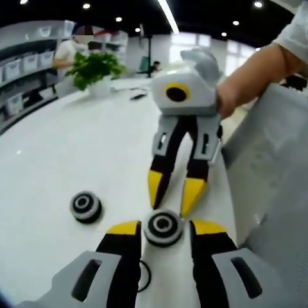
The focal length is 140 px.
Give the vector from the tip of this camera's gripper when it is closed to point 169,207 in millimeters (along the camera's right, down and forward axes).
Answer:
(9, 8, 53)

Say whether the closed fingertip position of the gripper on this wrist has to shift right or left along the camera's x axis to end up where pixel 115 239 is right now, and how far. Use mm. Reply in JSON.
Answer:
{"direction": "left", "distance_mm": 38}

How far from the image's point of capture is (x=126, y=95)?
705mm

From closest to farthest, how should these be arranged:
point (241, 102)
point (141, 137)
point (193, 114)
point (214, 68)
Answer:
point (214, 68) < point (193, 114) < point (241, 102) < point (141, 137)

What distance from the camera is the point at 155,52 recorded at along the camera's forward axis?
3.71m

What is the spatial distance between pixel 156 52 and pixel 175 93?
491.0 cm

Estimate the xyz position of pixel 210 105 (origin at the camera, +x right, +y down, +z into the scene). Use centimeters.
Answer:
(6.3, -5.6, 14.0)

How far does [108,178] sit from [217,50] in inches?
202.80

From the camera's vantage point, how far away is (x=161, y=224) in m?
0.13

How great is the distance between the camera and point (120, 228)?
89 millimetres

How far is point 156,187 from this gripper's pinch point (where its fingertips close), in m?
0.05

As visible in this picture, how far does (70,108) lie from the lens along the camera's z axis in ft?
1.95

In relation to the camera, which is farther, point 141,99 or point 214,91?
point 141,99

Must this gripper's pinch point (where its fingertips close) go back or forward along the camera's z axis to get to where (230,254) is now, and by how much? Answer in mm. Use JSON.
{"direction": "back", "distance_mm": 66}

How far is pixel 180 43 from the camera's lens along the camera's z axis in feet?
11.17

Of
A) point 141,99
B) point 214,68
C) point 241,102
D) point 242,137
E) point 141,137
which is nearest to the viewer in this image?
point 214,68

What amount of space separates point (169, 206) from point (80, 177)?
0.509ft

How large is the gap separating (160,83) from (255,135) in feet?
0.67

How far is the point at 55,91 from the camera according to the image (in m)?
1.83

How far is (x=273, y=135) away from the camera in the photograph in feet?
0.53

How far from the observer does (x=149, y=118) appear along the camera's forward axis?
1.335 feet

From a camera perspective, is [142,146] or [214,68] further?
[142,146]

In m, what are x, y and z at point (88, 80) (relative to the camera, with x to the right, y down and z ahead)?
(-0.365, -0.405, 0.613)

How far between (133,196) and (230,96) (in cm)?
22.5

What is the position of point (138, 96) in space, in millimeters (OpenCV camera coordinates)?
(-78, -291, 638)

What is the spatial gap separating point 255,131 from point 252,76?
11.2cm

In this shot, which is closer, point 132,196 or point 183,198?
point 183,198
